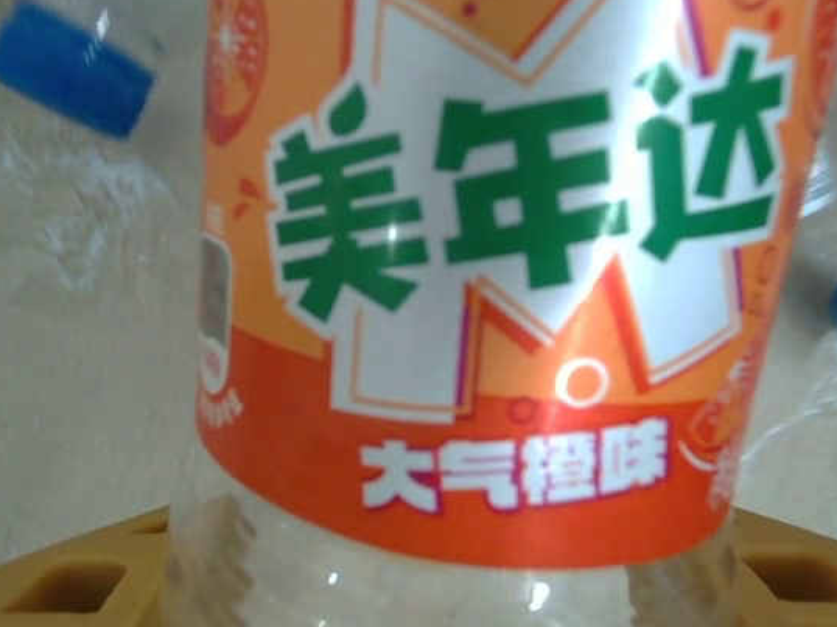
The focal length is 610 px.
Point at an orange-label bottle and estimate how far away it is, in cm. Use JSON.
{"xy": [509, 159], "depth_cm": 4.3}
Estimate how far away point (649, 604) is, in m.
0.052
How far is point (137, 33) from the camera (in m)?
0.171
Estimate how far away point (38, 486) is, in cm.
17.4
